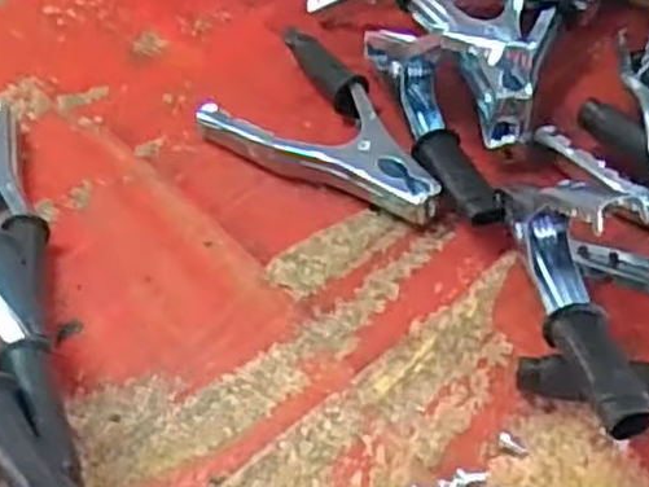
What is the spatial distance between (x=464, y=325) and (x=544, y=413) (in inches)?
2.09

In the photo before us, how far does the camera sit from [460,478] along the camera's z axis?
33.7cm

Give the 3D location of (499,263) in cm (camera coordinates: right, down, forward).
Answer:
(8.1, 0.9, 40.5)

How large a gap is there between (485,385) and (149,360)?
0.147 metres

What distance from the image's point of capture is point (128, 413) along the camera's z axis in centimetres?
37.8

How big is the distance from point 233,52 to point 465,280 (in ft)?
0.711

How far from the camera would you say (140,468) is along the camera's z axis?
361 mm

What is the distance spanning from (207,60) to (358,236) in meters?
0.170

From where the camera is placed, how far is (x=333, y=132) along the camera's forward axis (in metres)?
0.468

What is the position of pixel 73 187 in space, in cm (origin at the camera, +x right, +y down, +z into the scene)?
(-13.2, -3.0, 46.7)

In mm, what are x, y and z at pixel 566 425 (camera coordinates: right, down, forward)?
(97, 73, 351)

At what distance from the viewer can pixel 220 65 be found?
1.710 ft

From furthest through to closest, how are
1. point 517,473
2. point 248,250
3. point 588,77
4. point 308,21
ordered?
1. point 308,21
2. point 588,77
3. point 248,250
4. point 517,473

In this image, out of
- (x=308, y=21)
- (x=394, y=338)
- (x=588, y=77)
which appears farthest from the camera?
(x=308, y=21)

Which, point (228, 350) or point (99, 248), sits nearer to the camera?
point (228, 350)

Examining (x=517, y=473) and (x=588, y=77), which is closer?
(x=517, y=473)

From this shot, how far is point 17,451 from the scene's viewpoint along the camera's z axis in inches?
11.99

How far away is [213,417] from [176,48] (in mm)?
253

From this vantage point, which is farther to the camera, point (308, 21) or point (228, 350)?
point (308, 21)

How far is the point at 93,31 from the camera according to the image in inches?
21.87

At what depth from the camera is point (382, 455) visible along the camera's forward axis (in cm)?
35.2

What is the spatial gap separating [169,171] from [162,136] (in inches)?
1.11

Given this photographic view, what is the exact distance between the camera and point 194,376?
1.265ft
